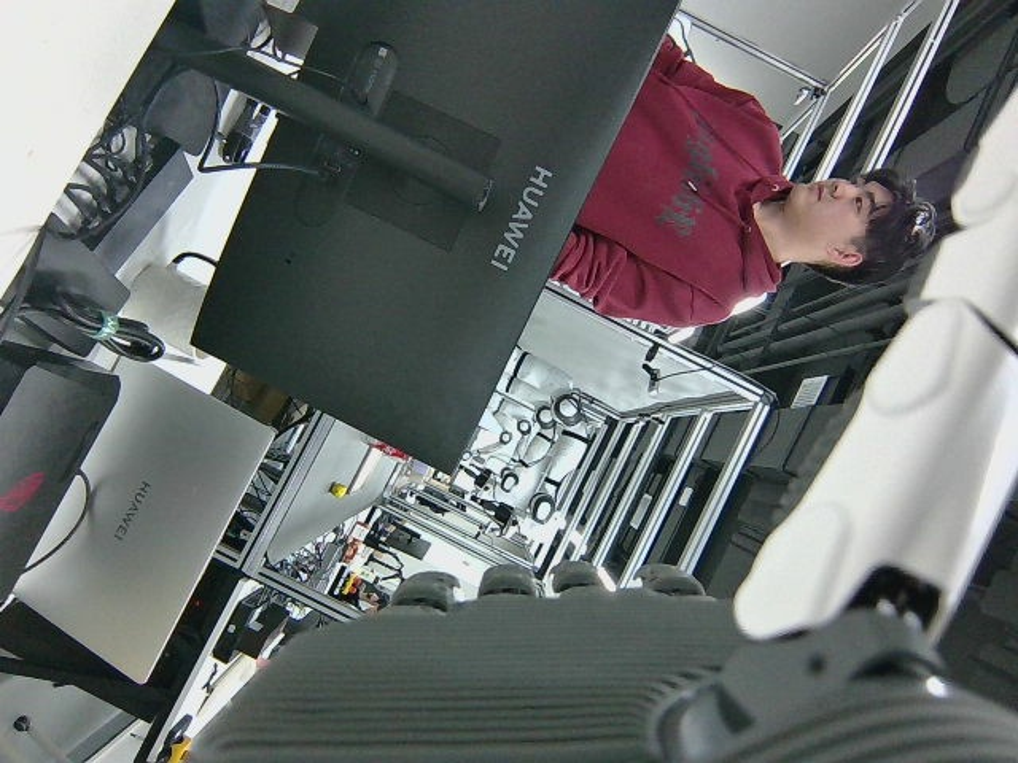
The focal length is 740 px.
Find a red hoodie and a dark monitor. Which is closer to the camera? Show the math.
Red hoodie: pixel (665, 247), depth ≈ 147.8 cm
Dark monitor: pixel (369, 294), depth ≈ 74.8 cm
Compare the depths: 74.8 < 147.8
Closer: dark monitor
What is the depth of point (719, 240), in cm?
149.9
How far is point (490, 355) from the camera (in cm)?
74.4
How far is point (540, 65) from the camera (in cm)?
72.0
